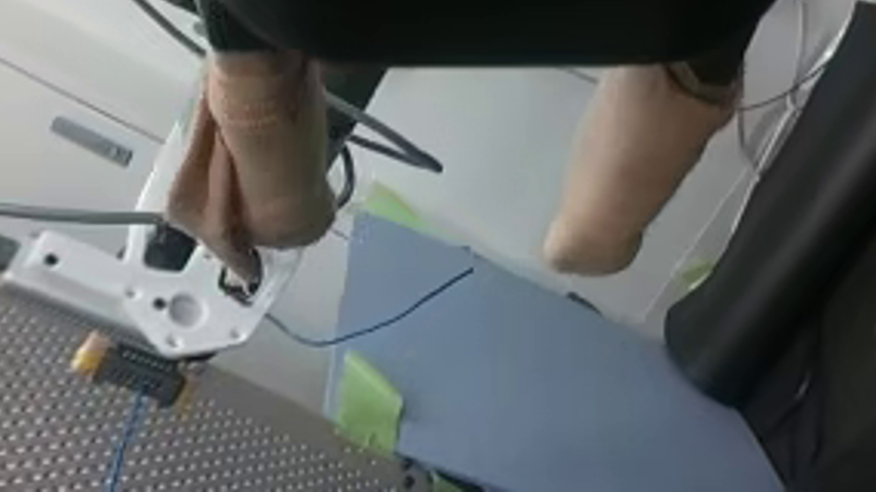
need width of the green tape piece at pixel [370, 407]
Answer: Something like 0.07 m.
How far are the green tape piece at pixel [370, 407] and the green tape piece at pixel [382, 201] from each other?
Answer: ~0.48 m
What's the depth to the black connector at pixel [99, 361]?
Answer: Its depth is about 0.51 m.
